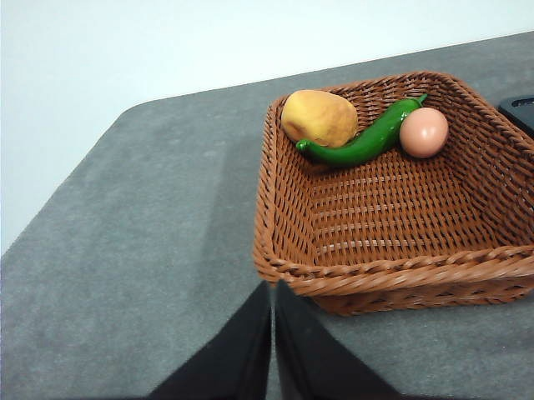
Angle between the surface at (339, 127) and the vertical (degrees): 2
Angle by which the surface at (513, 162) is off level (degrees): 67
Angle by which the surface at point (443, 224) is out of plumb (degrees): 89
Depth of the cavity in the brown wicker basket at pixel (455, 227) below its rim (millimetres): 54
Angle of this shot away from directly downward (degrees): 57
